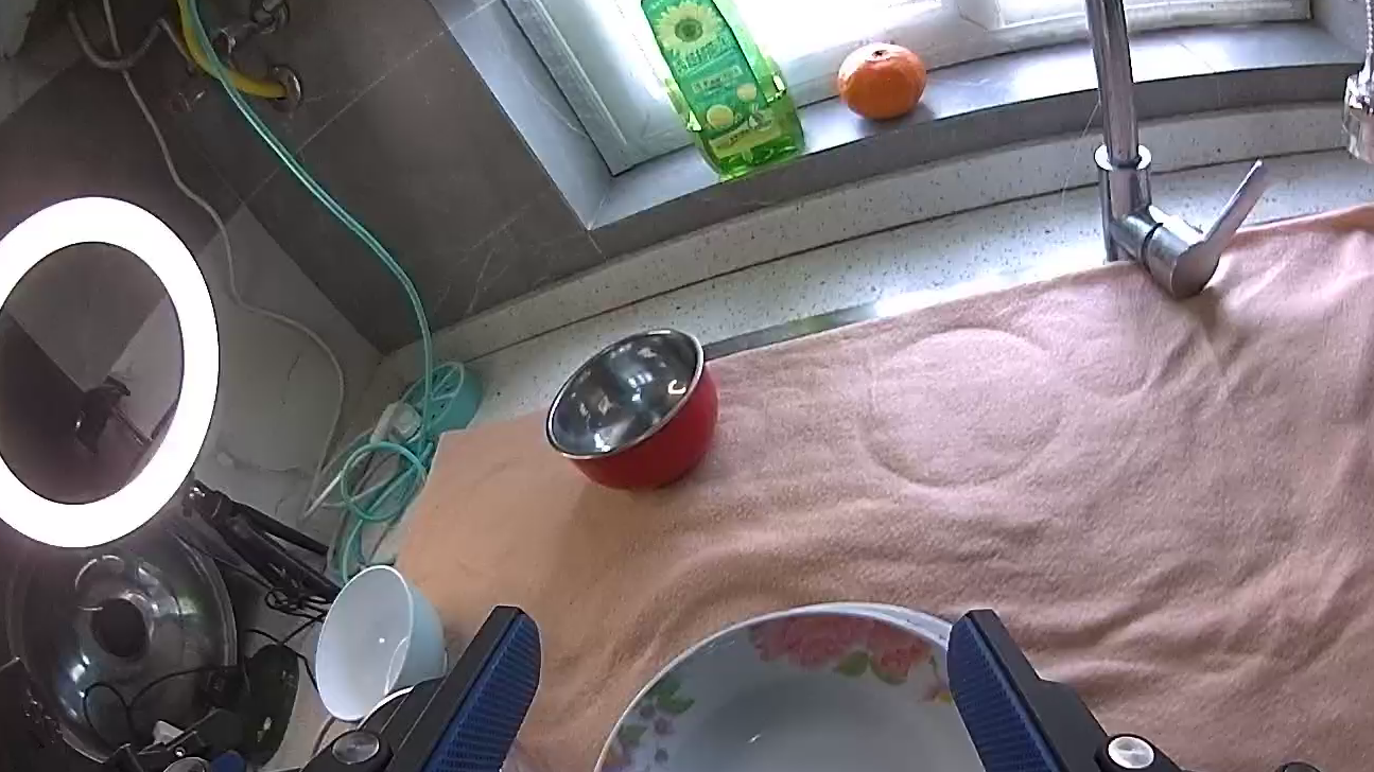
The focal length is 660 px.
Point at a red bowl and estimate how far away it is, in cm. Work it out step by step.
Position in the image: (651, 378)
Edge pixels: (552, 445), (715, 386)
Span in pixels = sqrt((715 - 552)^2 + (445 - 386)^2) = 173 px
Actual span: about 10.9 cm
Depth = focal length * actual span / span in pixels = 660 * 10.9 / 173 = 41.6 cm
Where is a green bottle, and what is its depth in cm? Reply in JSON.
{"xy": [734, 104], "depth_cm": 47.2}
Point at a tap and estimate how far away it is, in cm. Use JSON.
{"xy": [1182, 258], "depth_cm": 30.3}
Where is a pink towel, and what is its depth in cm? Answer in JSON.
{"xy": [1282, 516], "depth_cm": 23.2}
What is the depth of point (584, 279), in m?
0.617
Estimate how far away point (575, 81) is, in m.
0.567
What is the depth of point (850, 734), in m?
0.247
